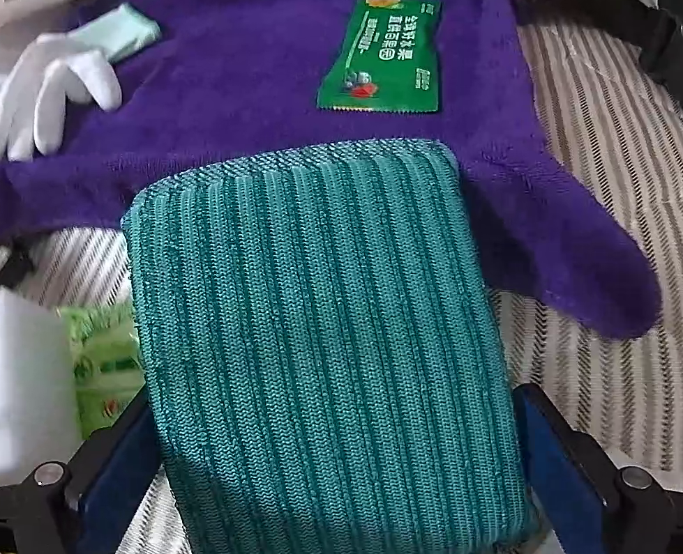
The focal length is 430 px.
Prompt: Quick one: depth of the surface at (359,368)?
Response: 0.093 metres

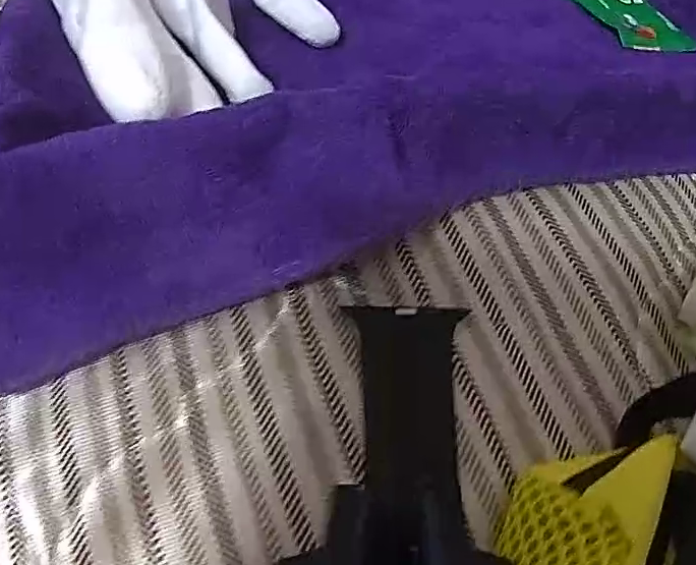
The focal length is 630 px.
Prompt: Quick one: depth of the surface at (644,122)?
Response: 0.183 metres

